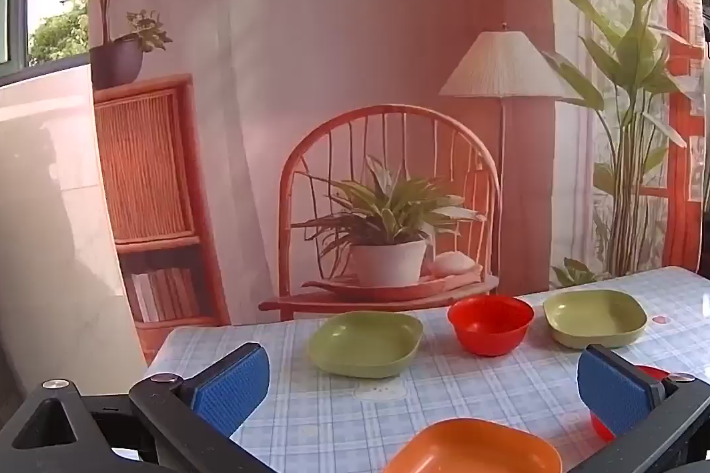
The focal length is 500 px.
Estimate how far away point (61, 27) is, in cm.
103.4
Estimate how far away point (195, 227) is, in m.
0.83
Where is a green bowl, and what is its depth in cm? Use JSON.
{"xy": [354, 343], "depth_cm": 67.7}
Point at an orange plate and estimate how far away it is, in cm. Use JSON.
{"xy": [458, 451], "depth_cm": 44.8}
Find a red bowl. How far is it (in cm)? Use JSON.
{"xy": [488, 313], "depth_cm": 70.0}
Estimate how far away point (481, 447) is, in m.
0.45
